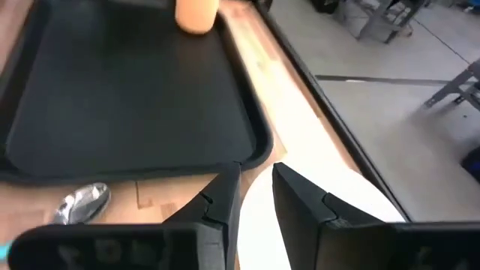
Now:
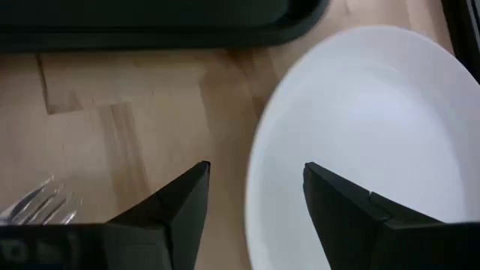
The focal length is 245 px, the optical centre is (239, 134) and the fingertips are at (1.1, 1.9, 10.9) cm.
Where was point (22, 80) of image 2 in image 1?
[128, 192]
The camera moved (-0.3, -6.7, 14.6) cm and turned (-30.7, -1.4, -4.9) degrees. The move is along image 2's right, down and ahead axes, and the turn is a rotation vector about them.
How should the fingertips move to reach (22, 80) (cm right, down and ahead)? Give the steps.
In image 1: (128, 192)
Lens distortion: small
Corrected for the turn = (128, 192) rotated by (30.7, 1.4, 4.9) degrees = (133, 48)
Disparity in x = 133 - 22 = 111 px
Pixels from centre = 133 - 239 = -106 px
Depth = (focal length * move right - pixels from centre * move ahead) / disparity = (245 * (-0.3) - (-106) * 14.6) / 111 = (-73.5 - (-1547.6)) / 111 = 1474.1 / 111 = 13.3 cm
Right of the camera: about -12.0 cm
Down from the camera: about -2.9 cm
From the fingertips = (right, down, depth) - fingertips = (-12.0, -2.9, 13.3) - (1.1, 1.9, 10.9) = (-13.1, -4.8, 2.4) cm
Is that point where the fingertips would close? no
